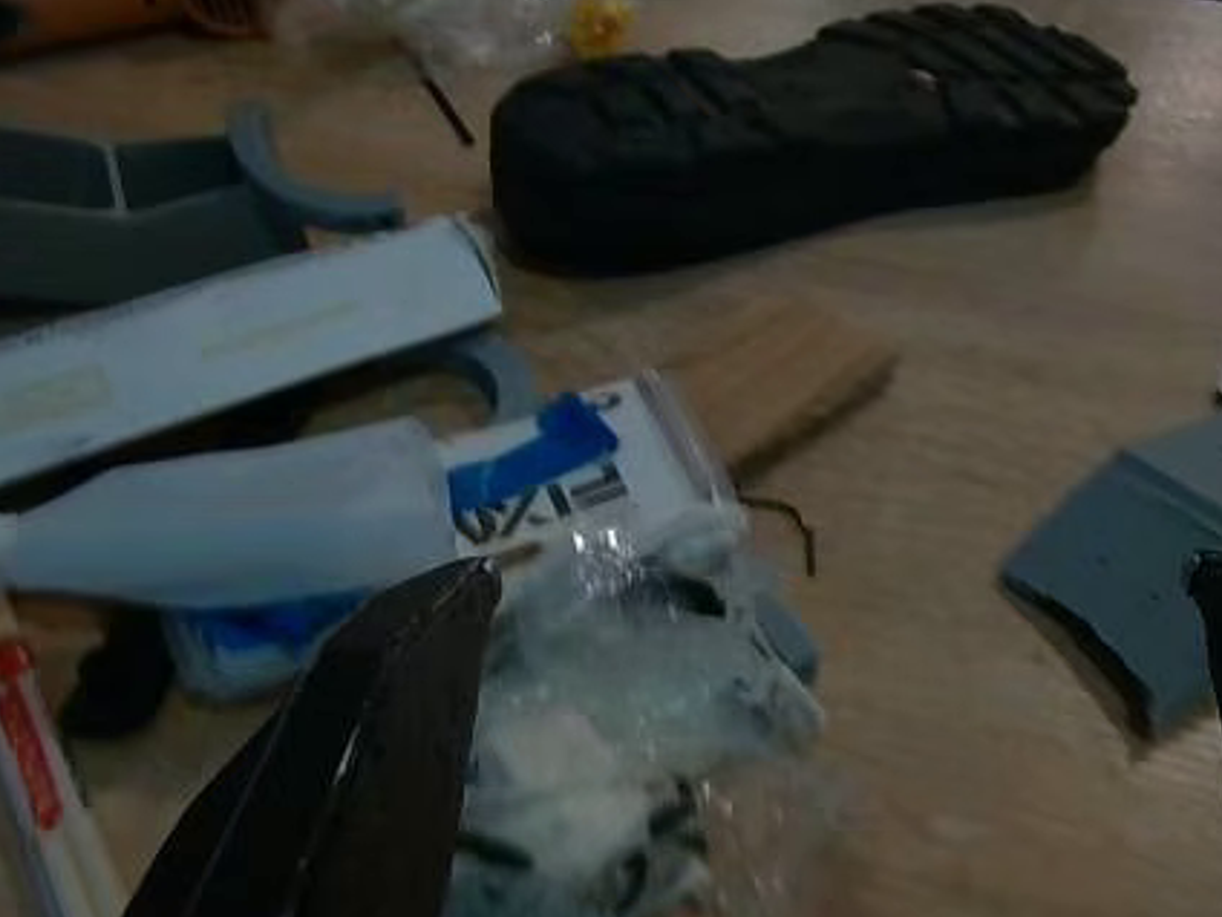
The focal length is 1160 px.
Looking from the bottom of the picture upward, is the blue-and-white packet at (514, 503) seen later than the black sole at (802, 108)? no
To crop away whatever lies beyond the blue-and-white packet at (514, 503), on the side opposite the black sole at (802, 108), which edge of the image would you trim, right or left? left
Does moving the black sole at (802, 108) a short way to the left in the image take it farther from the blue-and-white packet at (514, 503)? no
